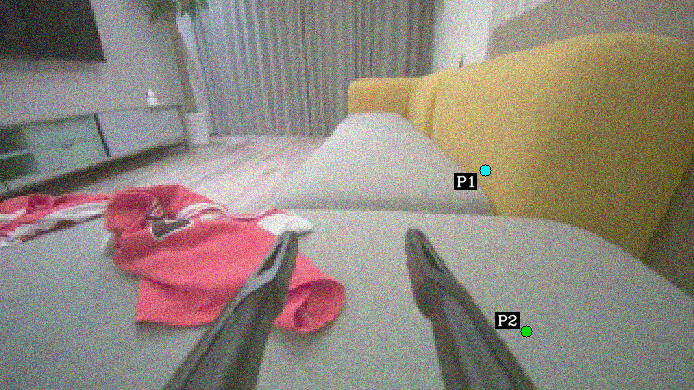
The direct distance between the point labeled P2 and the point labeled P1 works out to 0.58 metres.
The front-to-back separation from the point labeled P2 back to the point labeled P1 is 0.49 metres.
